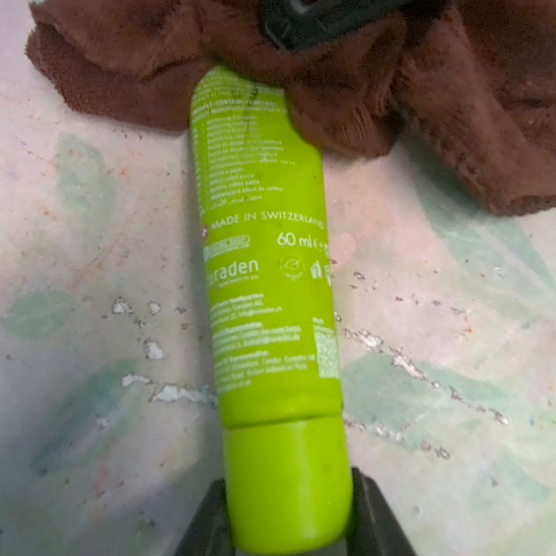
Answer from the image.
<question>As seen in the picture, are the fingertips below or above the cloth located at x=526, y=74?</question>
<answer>below</answer>
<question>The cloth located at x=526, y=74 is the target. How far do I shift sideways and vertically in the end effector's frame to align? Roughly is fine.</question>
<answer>right by 7 centimeters and up by 8 centimeters</answer>
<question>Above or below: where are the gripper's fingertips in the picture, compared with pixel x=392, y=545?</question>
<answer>above</answer>
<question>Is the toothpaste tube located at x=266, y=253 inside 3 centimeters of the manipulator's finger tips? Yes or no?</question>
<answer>no</answer>
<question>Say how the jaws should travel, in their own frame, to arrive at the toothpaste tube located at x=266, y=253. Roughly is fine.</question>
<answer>left by 1 centimeter, up by 5 centimeters and forward by 2 centimeters</answer>
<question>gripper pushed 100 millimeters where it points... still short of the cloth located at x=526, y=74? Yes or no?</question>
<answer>no</answer>
